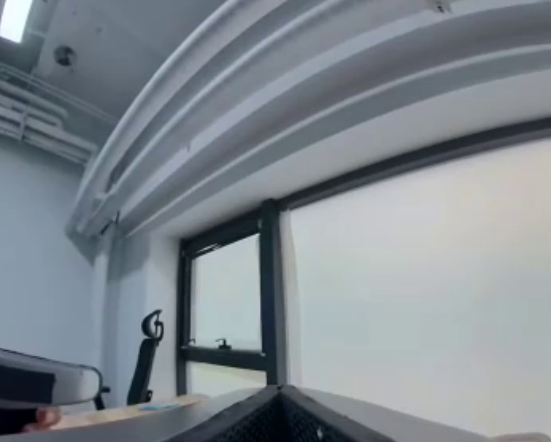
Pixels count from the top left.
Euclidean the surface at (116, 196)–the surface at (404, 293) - 1.972 m
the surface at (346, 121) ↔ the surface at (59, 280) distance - 2.717 m
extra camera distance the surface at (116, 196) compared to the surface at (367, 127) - 0.740 m
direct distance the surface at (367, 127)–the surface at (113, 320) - 2.449 m
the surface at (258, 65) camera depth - 0.897 m
